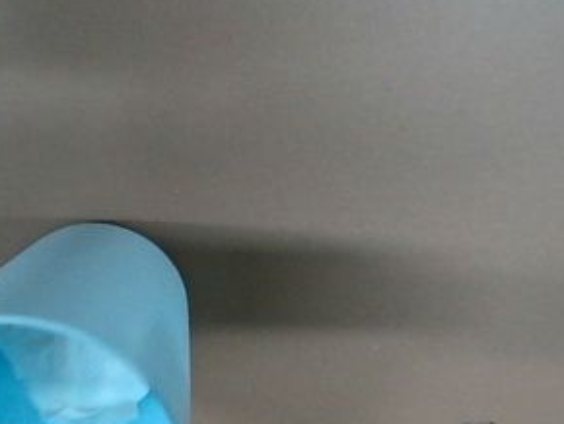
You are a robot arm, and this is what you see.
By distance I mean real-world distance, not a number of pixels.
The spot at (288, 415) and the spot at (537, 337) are 8.9 centimeters apart.
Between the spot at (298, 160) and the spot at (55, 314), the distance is 9.2 centimeters.
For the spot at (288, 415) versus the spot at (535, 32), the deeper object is the spot at (288, 415).
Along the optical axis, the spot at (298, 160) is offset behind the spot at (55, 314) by 6.1 centimeters.
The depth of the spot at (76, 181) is 23.8 centimeters.
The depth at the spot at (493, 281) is 24.8 centimeters.
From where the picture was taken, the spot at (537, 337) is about 25.5 centimeters away.
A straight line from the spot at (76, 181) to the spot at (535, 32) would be 14.8 centimeters long.
